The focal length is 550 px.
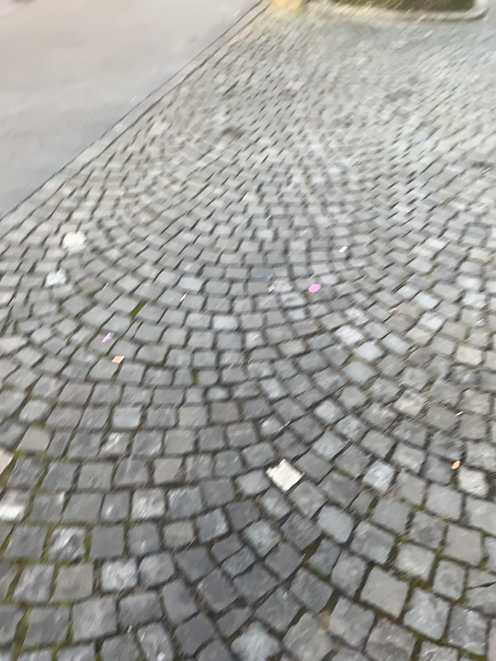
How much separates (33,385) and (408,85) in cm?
305

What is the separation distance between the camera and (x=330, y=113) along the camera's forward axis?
326 cm

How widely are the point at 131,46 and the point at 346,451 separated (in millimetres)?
3540

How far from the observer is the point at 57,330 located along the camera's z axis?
6.61 feet

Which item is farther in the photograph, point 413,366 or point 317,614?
point 413,366

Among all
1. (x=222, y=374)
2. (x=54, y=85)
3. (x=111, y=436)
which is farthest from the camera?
(x=54, y=85)

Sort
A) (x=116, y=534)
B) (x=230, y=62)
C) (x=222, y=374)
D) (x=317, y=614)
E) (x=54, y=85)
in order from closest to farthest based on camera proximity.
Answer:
(x=317, y=614), (x=116, y=534), (x=222, y=374), (x=54, y=85), (x=230, y=62)

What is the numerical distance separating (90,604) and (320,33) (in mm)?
4229

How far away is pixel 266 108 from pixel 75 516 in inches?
103

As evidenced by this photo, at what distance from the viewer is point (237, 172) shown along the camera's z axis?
2754 mm

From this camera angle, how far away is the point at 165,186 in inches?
105

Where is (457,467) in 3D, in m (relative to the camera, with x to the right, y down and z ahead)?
(0.60, 0.41, 1.56)

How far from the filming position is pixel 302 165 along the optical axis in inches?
111

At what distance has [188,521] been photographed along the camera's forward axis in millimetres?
1458

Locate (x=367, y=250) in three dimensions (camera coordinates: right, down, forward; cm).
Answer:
(50, -31, 231)

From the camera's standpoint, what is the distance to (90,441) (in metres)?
1.65

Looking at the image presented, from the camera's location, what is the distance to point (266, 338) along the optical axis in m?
1.96

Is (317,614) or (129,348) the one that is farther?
(129,348)

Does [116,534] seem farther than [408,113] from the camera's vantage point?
No

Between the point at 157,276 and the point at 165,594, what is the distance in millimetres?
1228

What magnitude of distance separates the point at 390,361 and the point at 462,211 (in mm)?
1043

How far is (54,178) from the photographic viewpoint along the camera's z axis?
9.03 ft

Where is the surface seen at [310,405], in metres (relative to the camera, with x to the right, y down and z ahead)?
(0.20, 0.26, 1.74)
